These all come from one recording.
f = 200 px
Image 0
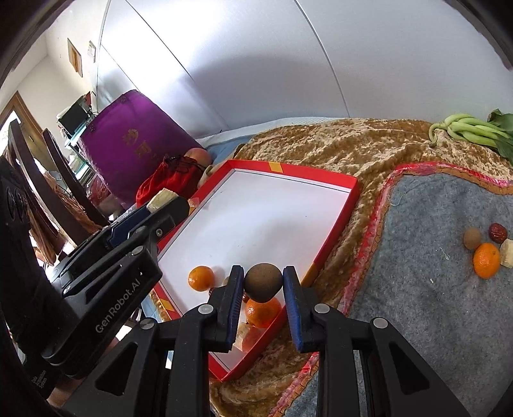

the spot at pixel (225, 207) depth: 331 mm
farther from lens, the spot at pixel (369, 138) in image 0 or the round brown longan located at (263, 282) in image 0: the spot at pixel (369, 138) in image 0
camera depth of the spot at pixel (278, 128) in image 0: 388 mm
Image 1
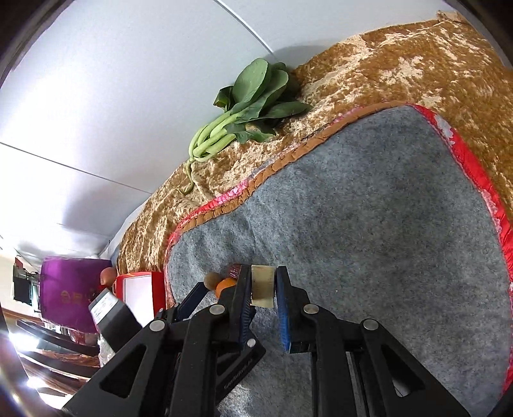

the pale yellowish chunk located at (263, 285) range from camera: 116 mm
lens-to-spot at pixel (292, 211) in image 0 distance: 258 mm
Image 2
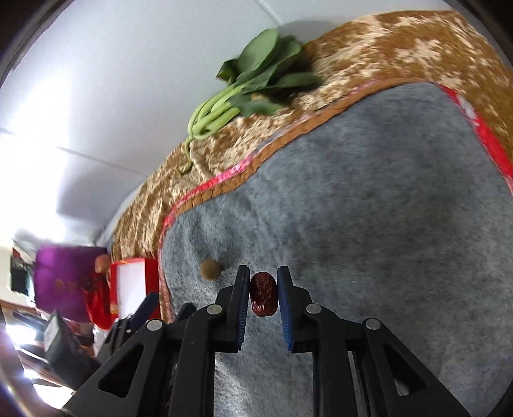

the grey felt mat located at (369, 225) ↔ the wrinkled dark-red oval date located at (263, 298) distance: 84 mm
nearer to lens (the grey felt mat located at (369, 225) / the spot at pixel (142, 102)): the grey felt mat located at (369, 225)
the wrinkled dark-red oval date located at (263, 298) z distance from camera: 110 mm
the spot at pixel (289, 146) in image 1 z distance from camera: 187 mm
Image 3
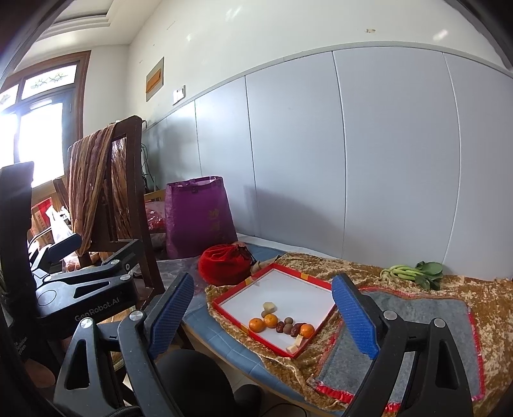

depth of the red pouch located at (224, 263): 590 mm
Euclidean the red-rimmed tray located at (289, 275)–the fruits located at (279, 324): 225 mm
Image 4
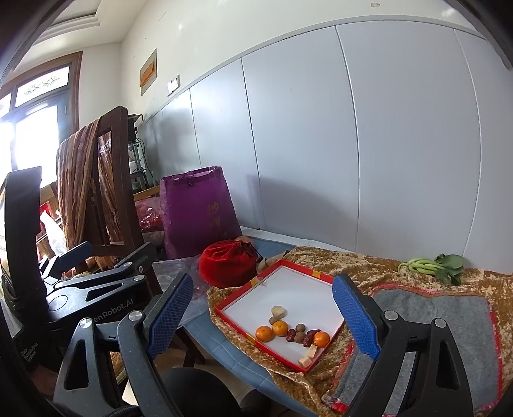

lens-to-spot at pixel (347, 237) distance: 624 mm
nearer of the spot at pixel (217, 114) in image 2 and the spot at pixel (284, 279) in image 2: the spot at pixel (284, 279) in image 2
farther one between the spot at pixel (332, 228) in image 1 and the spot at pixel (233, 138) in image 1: the spot at pixel (233, 138) in image 1
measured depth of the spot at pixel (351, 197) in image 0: 203 mm
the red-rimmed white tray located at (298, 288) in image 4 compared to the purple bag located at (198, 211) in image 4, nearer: the red-rimmed white tray
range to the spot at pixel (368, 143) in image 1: 134 mm
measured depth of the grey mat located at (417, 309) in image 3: 370 mm
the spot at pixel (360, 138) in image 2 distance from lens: 124 mm
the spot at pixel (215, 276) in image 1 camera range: 220 mm
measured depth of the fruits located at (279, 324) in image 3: 423 mm
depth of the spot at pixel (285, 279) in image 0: 110 mm
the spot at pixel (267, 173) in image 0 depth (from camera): 333 mm
